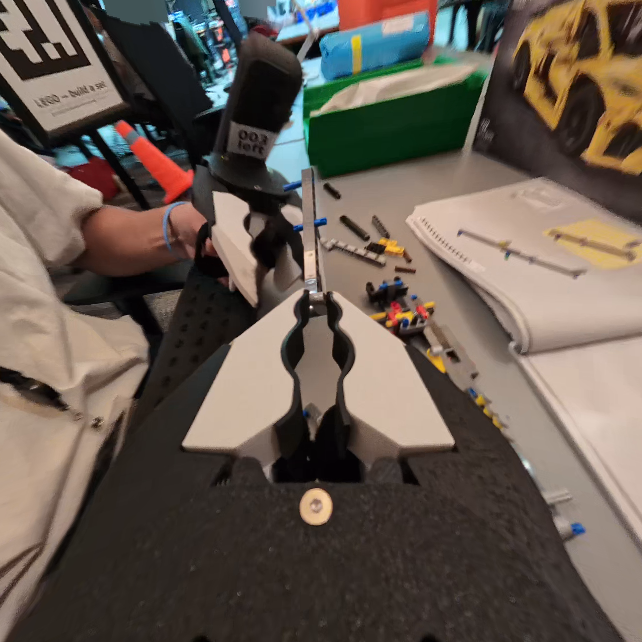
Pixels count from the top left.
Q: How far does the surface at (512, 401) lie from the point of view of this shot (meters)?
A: 0.207 m
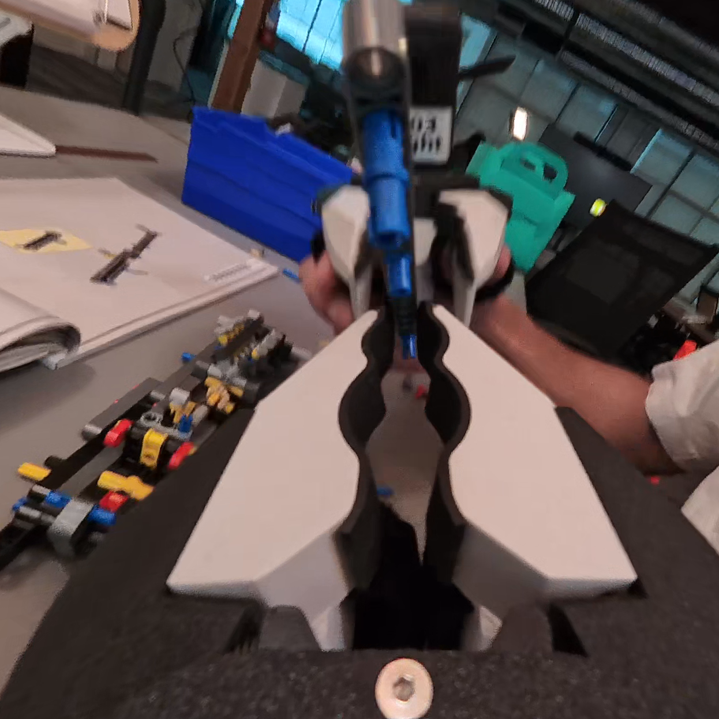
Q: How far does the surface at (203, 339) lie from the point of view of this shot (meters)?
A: 0.348 m
